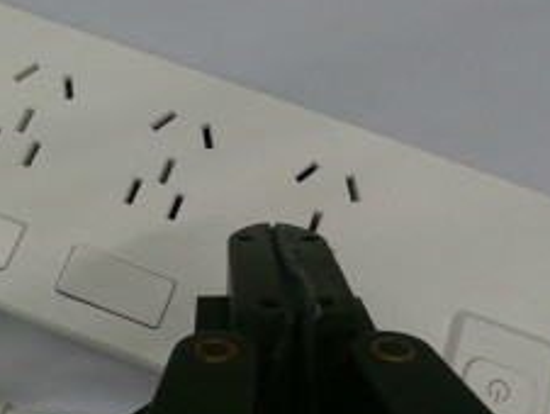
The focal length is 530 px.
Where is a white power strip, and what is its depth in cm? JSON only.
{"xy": [47, 169], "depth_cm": 14.8}
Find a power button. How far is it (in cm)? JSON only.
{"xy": [502, 388], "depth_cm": 13.5}
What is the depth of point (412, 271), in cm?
14.3
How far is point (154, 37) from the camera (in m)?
0.188
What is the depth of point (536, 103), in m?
0.185
